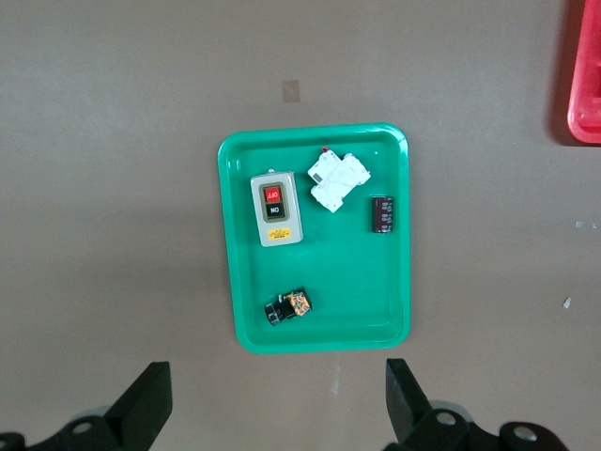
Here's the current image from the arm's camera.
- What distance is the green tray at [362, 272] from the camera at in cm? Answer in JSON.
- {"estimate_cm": 55.5}
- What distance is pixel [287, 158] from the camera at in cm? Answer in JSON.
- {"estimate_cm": 52.4}
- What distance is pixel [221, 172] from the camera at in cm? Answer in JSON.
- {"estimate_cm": 50.9}
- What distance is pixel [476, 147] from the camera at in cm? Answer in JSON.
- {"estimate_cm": 51.4}
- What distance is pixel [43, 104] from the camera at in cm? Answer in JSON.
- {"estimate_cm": 52.1}
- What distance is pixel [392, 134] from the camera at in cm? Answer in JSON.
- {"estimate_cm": 48.9}
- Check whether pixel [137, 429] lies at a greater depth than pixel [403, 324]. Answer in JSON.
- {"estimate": false}
